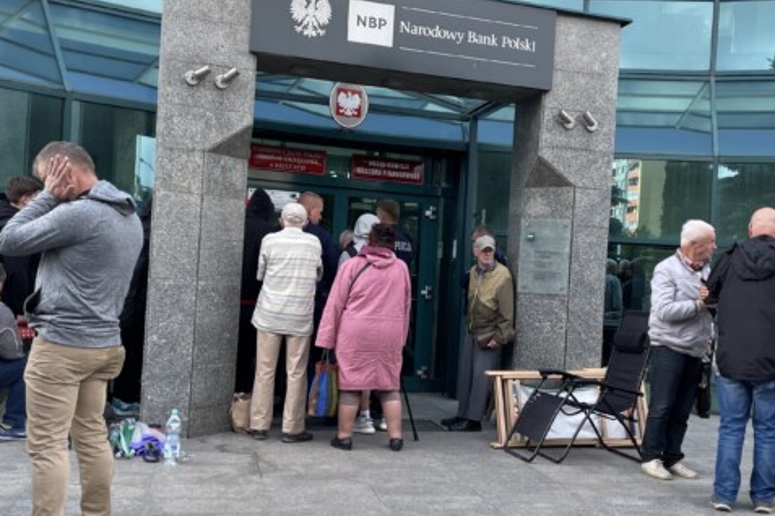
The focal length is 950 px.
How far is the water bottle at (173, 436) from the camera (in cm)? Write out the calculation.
Edge pixels: (171, 409), (172, 465)
True size ≈ 36.7 cm
Size in pixels = √((172 − 171)² + (465 − 409)²) = 56 px
Depth = focal length × true size ÷ size in pixels = 950 × 36.7 ÷ 56 = 622.6 cm
